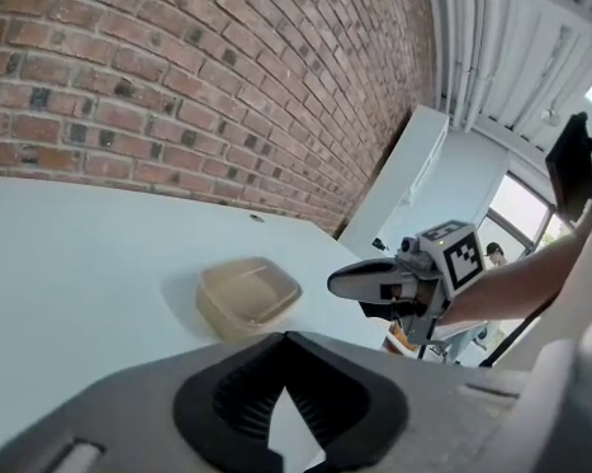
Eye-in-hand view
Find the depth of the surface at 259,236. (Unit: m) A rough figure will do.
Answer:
about 0.55 m
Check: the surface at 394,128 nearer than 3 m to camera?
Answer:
yep
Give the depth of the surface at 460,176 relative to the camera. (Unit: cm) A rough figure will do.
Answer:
about 209 cm
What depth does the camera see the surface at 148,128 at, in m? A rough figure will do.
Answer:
about 0.34 m
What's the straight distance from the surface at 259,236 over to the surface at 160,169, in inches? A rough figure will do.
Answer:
about 13 in
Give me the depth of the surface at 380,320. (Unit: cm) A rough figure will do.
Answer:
about 47 cm
